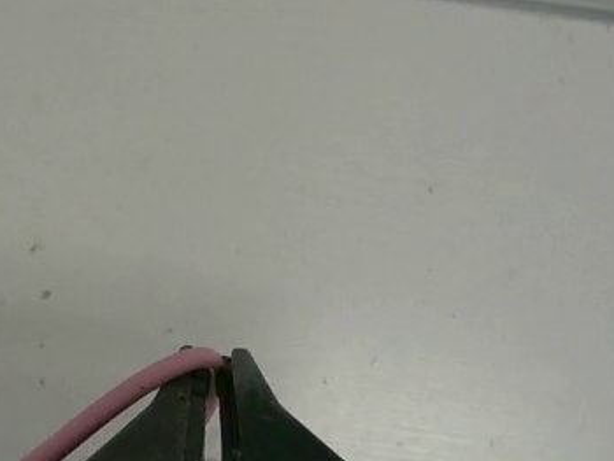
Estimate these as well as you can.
Find out if the surface at (304, 375) is farther than 28 centimetres from the camera
True or false? -> True.
What's the range from the camera to the surface at (495, 269)? -> Estimated at 38.6 centimetres.
Please report the distance between the lens and the surface at (414, 230). -> 38.6 centimetres.
Which lies at a shorter distance from the camera: the surface at (251, 428) or the surface at (532, 421)? -> The surface at (251, 428), by the look of it.
